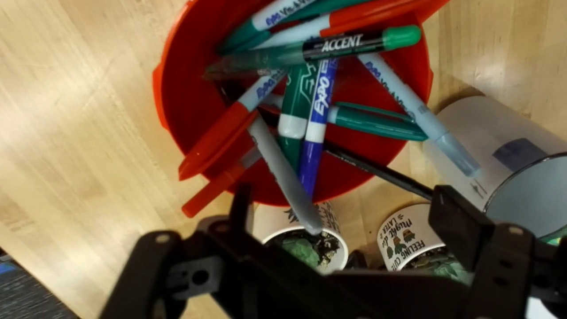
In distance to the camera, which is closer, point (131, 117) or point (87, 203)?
point (131, 117)

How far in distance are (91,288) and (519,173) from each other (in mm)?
416

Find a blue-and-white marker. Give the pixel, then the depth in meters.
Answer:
[318,120], 0.192 meters

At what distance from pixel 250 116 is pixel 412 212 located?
207 mm

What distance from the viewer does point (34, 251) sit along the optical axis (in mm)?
326

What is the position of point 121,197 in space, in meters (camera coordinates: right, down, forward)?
(-0.151, 0.035, 0.301)

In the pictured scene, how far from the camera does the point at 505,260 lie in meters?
0.092

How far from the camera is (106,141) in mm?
270

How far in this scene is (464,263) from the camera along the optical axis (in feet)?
0.434

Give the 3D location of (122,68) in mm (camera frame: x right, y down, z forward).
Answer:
(-119, -67, 238)

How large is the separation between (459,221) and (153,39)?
0.719 feet

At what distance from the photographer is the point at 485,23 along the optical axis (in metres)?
0.238

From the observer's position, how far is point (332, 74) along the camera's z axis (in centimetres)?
18.6

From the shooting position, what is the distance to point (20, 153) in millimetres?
268

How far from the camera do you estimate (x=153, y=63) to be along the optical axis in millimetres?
238

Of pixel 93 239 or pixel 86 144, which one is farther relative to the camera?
pixel 93 239

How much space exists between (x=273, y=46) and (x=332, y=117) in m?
0.055
